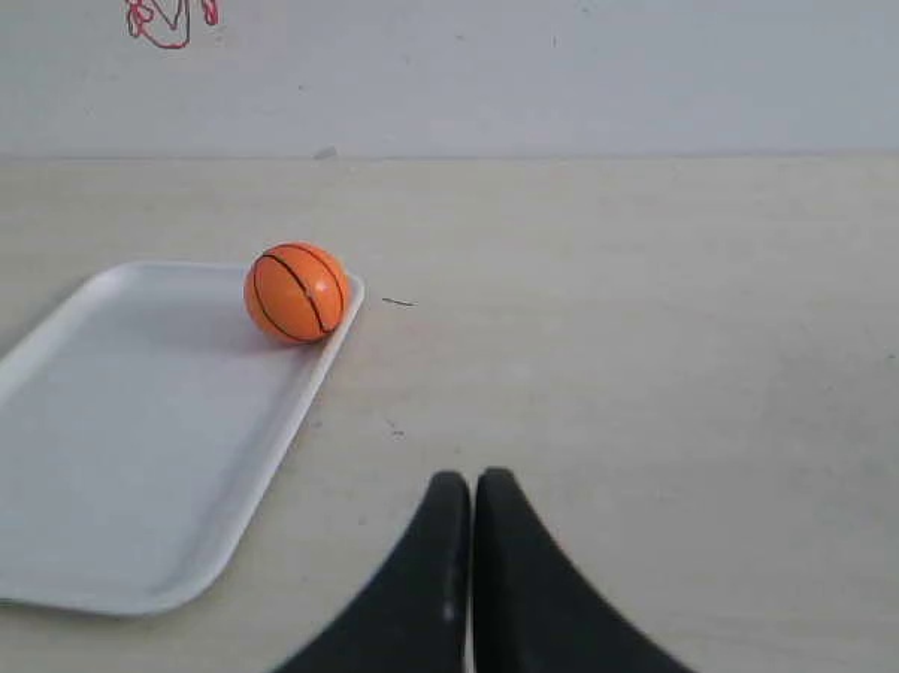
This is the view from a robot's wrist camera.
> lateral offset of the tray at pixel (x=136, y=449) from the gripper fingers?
left by 17.1 cm
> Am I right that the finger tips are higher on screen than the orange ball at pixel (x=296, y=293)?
no
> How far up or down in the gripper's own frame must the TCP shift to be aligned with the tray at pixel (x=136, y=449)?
down by 12.0 cm
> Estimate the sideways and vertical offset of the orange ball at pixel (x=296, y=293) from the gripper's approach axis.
left by 9.7 cm / down by 5.4 cm
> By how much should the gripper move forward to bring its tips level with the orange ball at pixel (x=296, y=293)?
29.3 cm
